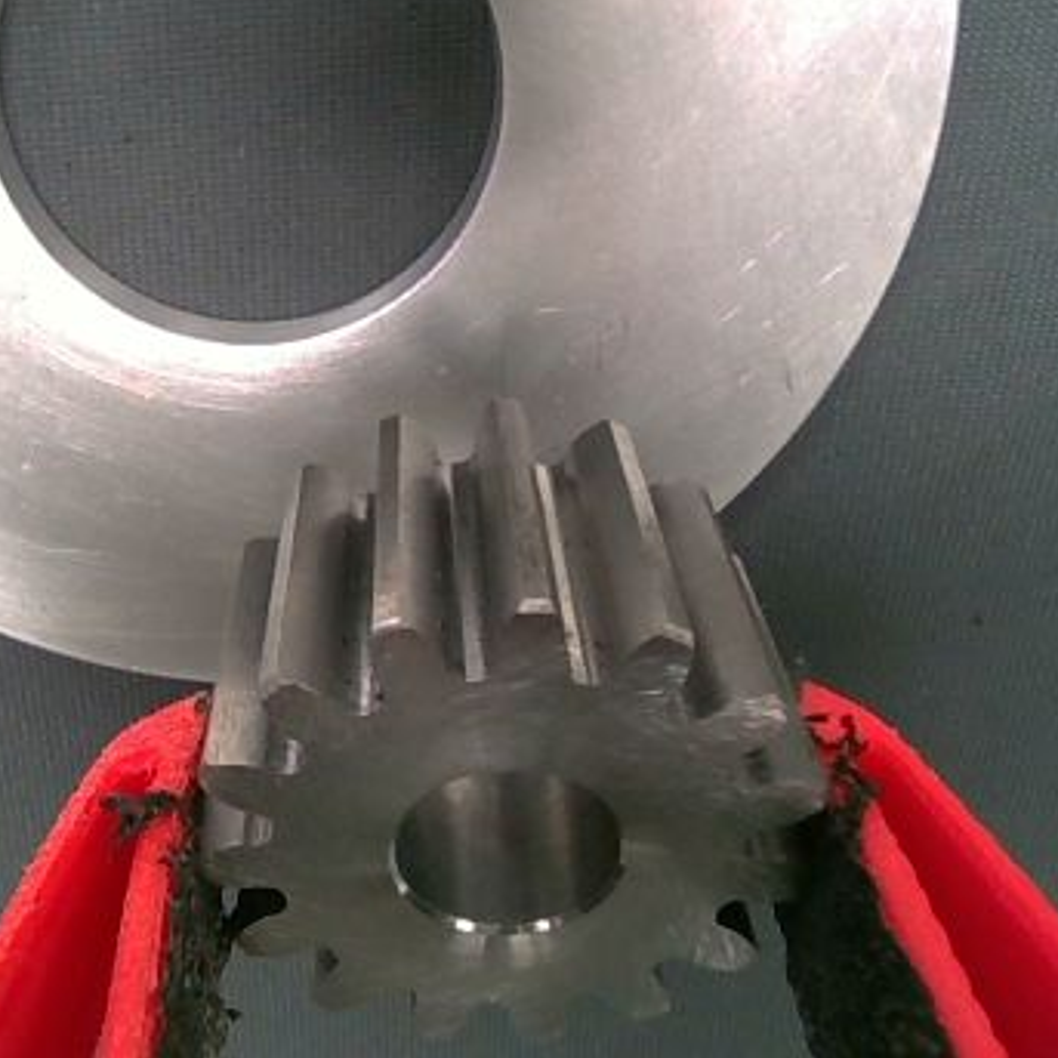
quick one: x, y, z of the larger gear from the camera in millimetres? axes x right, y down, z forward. [8, 23, 76]
